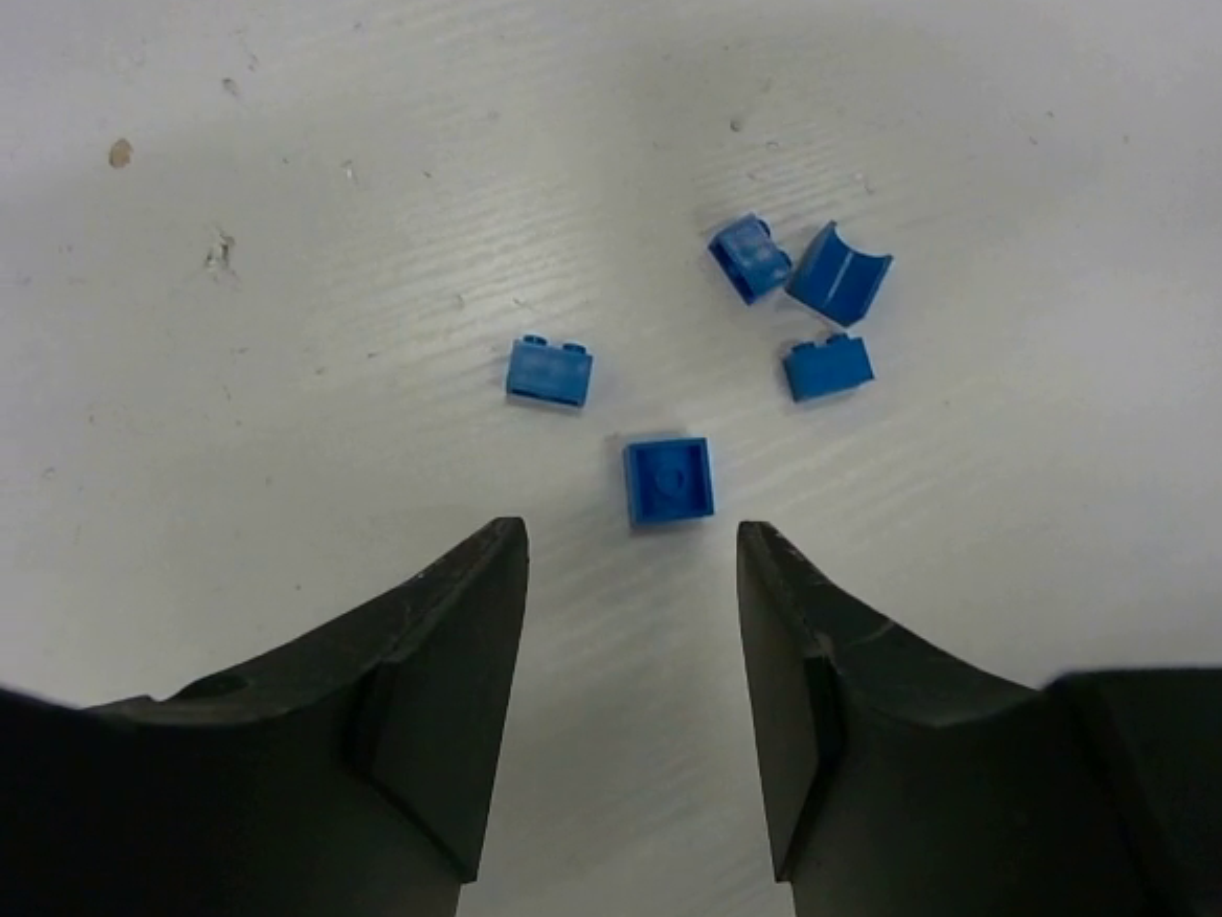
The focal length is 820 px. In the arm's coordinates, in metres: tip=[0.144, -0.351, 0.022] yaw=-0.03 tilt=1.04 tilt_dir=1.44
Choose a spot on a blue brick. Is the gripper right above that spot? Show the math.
Blue brick: at (666, 474)
Going straight down, the gripper lands at: (630, 541)
Gap right in the picture ~ 0.007 m
Gap up in the picture ~ 0.013 m
Picture right, in the arm's axes = (cos(yaw), sin(yaw)) = (cos(-0.03), sin(-0.03)) = (1.000, -0.030)
Picture up, in the arm's axes = (-sin(yaw), cos(yaw)) = (0.030, 1.000)
Move = gap right * picture right + gap up * picture up = 0.007 * (1.000, -0.030) + 0.013 * (0.030, 1.000) = (0.007, 0.013) m
Goal = tip + move = (0.144, -0.351) + (0.007, 0.013) = (0.151, -0.338) m
Distance to move = sqrt(0.007**2 + 0.013**2) = 0.015 m
Lined up (within 0.02 m)? 0.015 < 0.02, so yes
